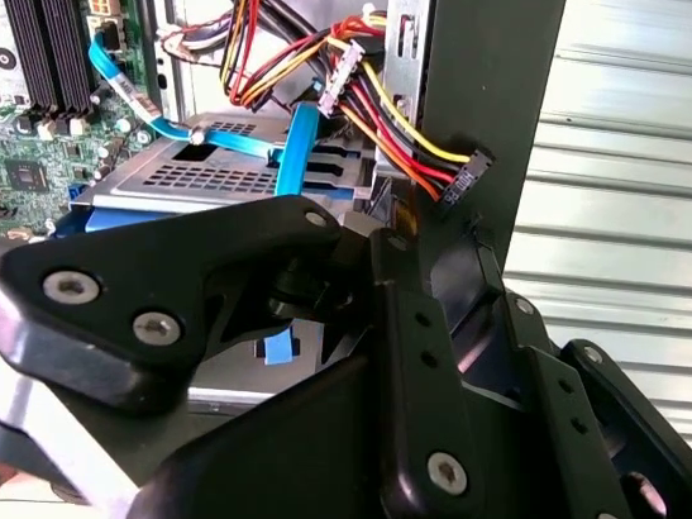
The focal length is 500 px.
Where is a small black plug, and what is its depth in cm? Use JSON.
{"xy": [459, 175], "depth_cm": 14.8}
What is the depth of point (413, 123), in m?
0.158
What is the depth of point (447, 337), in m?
0.092
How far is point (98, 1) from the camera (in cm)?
26.8
